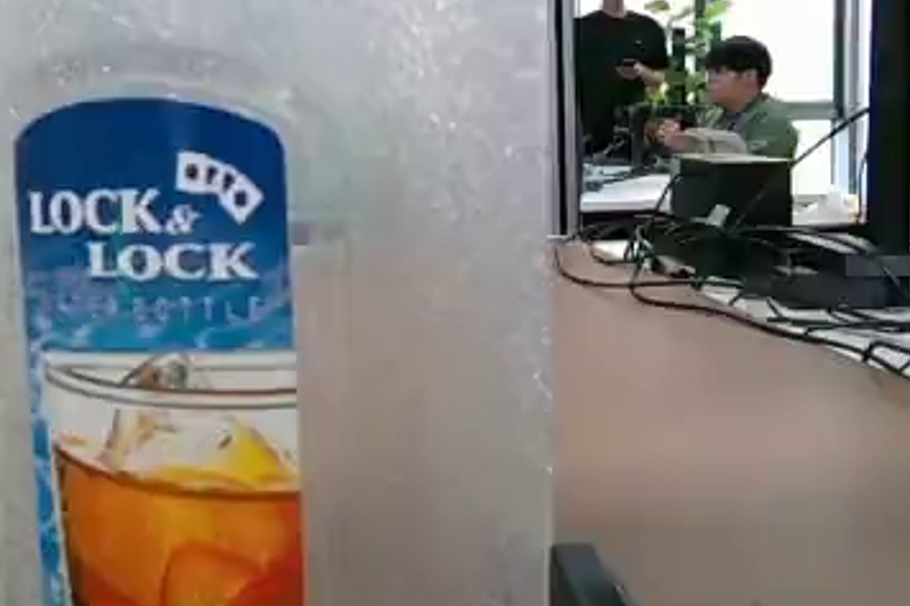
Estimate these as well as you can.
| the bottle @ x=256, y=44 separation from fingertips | 84 mm |
